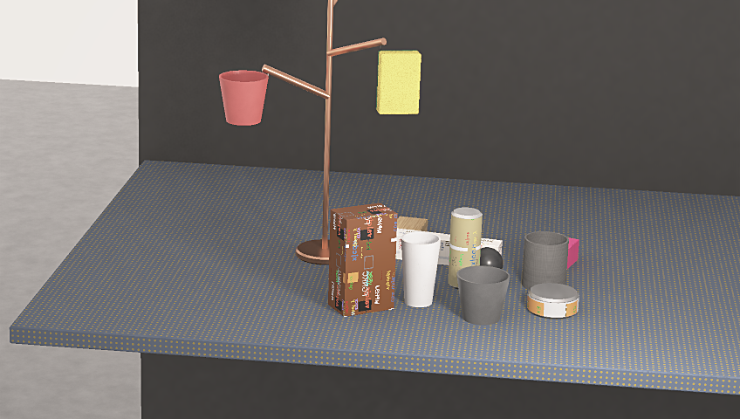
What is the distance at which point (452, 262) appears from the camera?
10.100 ft

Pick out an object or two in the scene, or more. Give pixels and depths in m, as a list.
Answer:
- mug [544, 258]: 3.067 m
- sponge [398, 81]: 3.011 m

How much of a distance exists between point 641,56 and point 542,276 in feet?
2.296

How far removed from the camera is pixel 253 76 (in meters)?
3.128

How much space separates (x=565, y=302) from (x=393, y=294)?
281 mm

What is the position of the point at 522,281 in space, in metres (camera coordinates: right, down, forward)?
(0.263, 0.124, 3.116)

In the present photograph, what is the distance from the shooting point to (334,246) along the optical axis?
2.950 m

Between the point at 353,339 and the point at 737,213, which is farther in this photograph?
the point at 737,213

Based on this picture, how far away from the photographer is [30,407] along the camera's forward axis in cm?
464.8

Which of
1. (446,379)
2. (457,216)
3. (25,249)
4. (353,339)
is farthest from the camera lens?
(25,249)

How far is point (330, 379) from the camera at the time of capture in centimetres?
386.8

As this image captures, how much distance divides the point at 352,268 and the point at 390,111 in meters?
0.284

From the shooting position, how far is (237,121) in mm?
3086

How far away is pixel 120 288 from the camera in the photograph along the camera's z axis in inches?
119.78

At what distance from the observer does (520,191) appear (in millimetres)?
3633

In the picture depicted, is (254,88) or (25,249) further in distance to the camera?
(25,249)

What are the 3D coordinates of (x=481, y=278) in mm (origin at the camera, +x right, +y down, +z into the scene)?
(184, 113, 2982)

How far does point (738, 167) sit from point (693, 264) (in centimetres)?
45.1
